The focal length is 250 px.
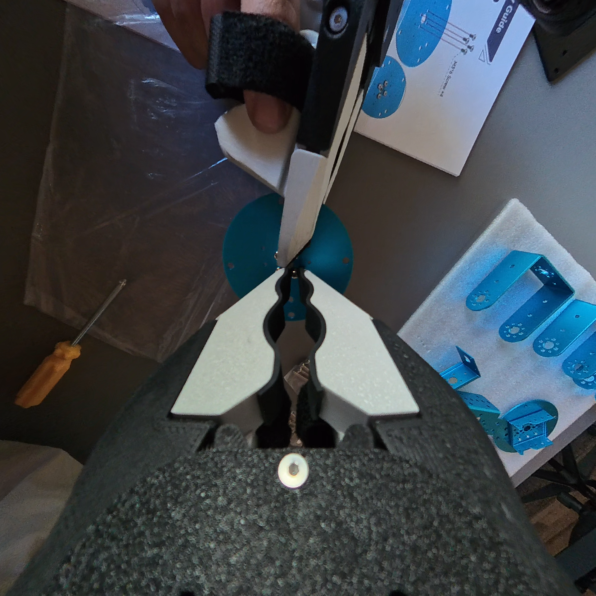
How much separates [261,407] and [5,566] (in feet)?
0.916

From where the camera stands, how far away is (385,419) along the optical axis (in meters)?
0.063

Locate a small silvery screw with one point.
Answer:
(294, 273)

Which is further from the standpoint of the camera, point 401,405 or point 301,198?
point 301,198

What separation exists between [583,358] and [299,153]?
0.360 metres

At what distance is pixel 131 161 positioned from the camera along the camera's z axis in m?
0.172

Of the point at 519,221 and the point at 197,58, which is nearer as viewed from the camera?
the point at 197,58

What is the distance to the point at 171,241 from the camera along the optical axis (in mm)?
193

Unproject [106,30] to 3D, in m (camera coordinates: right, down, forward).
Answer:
(-0.115, -0.159, 0.149)

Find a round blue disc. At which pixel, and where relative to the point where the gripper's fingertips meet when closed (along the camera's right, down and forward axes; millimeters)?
(325, 255), offset (17, -10, -4)

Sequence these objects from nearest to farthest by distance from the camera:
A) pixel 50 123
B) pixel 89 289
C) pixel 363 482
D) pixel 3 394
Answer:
pixel 363 482, pixel 50 123, pixel 89 289, pixel 3 394

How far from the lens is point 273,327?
3.93 inches

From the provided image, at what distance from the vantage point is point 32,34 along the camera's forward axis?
0.146 m

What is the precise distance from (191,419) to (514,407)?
36.5cm

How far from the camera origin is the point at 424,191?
20.3cm

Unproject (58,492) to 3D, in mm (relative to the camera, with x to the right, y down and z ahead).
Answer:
(-213, 173, 222)

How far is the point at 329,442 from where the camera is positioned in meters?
0.259

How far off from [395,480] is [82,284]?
24.2 cm

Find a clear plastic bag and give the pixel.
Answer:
(129,193)

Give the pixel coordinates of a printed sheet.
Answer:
(451,80)

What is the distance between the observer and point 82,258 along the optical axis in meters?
0.189

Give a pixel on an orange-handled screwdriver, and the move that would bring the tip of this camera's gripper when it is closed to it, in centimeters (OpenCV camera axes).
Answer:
(64, 358), offset (-18.5, 6.3, 4.7)
